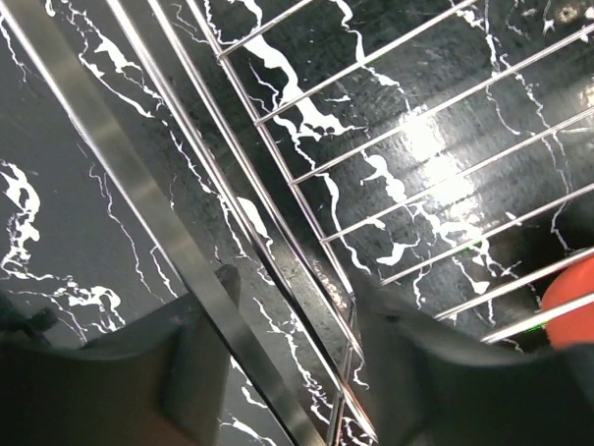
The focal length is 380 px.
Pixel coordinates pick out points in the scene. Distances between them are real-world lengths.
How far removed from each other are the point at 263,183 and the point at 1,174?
0.467ft

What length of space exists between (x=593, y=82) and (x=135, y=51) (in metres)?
0.21

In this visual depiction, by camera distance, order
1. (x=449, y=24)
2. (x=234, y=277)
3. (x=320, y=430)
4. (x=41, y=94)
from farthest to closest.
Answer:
(x=320, y=430) > (x=41, y=94) > (x=449, y=24) > (x=234, y=277)

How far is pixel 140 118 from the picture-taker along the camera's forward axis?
19.1 cm

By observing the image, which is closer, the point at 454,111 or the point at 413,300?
the point at 454,111

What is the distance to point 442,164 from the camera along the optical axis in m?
0.19

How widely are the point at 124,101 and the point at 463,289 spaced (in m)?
0.20

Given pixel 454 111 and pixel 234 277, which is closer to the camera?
pixel 234 277

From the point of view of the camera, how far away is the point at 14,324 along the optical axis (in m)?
0.23

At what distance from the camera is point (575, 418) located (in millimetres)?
35

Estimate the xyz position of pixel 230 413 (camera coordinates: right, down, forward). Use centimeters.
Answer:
(-4.2, 11.9, 23.7)

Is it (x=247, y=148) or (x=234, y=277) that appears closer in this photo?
(x=234, y=277)

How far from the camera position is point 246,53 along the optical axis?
0.587 ft

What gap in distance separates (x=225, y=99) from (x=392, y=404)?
153mm

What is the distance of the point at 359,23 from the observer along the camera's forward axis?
17.2 cm

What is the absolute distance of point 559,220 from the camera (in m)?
0.19

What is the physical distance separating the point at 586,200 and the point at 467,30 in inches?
3.98

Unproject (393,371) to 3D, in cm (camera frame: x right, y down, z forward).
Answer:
(2.1, 3.3, 8.4)

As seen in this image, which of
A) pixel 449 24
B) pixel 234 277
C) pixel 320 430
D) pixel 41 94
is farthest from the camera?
pixel 320 430

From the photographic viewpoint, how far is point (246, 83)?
0.599 ft

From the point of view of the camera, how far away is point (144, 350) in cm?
6.8

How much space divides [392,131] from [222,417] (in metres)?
0.20

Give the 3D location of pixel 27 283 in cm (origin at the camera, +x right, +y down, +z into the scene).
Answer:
(-15.8, 3.5, 22.3)
